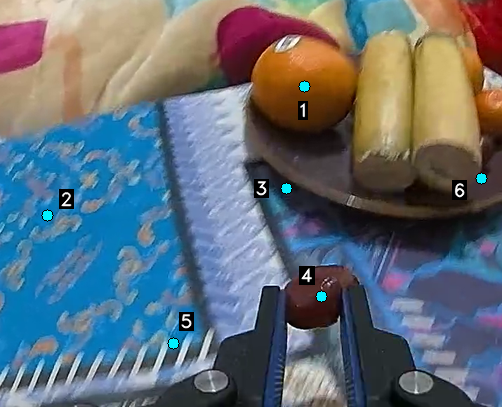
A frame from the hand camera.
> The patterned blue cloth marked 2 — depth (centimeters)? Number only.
23.9
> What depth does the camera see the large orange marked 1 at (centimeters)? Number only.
24.5
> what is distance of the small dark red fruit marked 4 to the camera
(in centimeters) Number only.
12.3
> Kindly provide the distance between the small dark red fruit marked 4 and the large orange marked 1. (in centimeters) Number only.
15.5
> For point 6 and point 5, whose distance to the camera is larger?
point 6
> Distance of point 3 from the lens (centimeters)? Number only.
24.9
